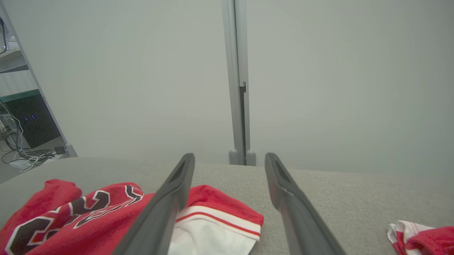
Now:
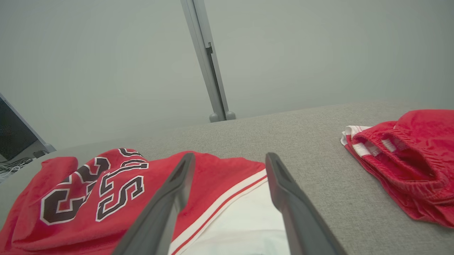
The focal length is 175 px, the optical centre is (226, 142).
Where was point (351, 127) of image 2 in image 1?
[404, 224]
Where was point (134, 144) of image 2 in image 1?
[146, 174]
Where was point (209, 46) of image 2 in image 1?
[243, 86]
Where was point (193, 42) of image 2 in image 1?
[228, 79]
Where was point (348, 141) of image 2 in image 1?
[398, 240]
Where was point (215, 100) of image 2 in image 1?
[237, 136]
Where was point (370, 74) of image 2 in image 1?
[411, 142]
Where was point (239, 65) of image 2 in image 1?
[270, 108]
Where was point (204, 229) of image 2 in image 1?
out of view
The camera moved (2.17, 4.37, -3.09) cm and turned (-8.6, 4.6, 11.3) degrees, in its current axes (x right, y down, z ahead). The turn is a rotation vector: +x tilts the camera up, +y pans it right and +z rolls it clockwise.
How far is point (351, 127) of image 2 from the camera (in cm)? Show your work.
In image 1: (404, 224)
Lens distortion: too large to triangulate
Estimated depth ≈ 24.1 cm
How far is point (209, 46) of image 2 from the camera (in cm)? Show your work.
In image 1: (243, 86)
Lens distortion: small
Without the rotation = (243, 86) rotated by (8.6, -4.6, -11.3) degrees = (215, 55)
Disparity in y = 55 - 46 = 9 px, too small to triangulate
Estimated depth ≈ 60.3 cm
